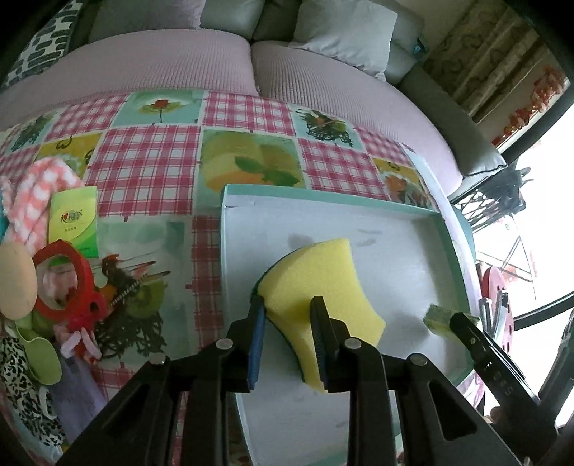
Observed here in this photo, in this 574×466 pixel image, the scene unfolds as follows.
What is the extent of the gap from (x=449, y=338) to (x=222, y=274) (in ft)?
0.712

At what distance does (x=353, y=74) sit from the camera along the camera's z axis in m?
0.511

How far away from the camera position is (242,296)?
16.1 centimetres

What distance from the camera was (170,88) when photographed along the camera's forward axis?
0.243 metres

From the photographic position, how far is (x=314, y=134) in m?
0.281

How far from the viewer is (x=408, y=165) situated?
348 millimetres

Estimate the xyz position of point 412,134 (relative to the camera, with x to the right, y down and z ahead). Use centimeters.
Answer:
(34.8, -30.8, 47.7)

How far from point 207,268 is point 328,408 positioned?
0.153m

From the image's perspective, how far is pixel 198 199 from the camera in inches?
7.21

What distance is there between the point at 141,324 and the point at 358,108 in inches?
20.85

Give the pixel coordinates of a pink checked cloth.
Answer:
(31, 200)

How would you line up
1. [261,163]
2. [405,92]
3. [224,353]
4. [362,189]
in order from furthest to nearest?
[405,92] → [362,189] → [261,163] → [224,353]

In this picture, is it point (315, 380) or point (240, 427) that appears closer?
point (240, 427)

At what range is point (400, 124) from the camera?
0.463 metres

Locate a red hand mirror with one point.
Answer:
[62, 277]

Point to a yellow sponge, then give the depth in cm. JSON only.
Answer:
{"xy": [315, 283], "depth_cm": 13.1}

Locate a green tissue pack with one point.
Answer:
(74, 220)

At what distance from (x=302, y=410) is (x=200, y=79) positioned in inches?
18.29

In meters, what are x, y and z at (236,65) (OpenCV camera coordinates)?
(-0.105, -0.388, 0.344)

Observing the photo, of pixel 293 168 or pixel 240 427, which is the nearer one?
pixel 240 427

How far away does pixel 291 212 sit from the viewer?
0.204 m
